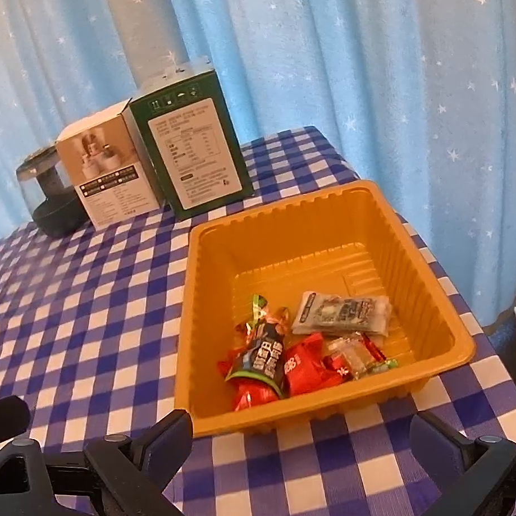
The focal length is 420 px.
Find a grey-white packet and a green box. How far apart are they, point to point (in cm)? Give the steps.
Grey-white packet: pixel (341, 313), depth ≈ 37.8 cm
Green box: pixel (191, 153), depth ≈ 55.0 cm
Gap in the image plane ≈ 29.9 cm
Depth gap = 55.0 - 37.8 = 17.2 cm
Total distance = sqrt(gap in the image plane^2 + depth gap^2) = sqrt(29.9^2 + 17.2^2) = 34.5 cm
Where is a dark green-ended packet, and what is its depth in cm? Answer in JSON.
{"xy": [264, 358], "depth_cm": 35.2}
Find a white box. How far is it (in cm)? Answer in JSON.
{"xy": [106, 176], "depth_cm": 62.0}
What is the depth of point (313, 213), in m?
0.462
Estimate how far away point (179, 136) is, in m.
0.529
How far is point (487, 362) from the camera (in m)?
0.329
